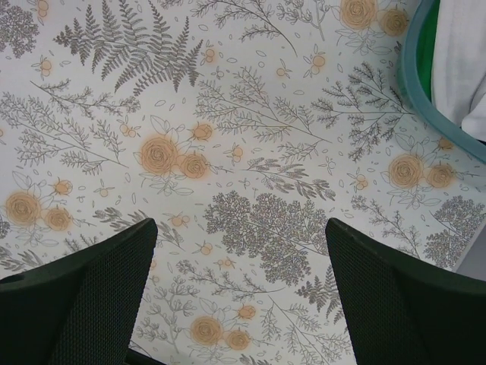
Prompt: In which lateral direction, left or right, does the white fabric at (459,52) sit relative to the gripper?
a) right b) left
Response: a)

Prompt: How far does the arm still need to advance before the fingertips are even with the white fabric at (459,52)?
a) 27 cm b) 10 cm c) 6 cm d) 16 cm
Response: d)

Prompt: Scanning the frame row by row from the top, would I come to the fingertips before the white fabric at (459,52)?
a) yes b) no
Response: b)

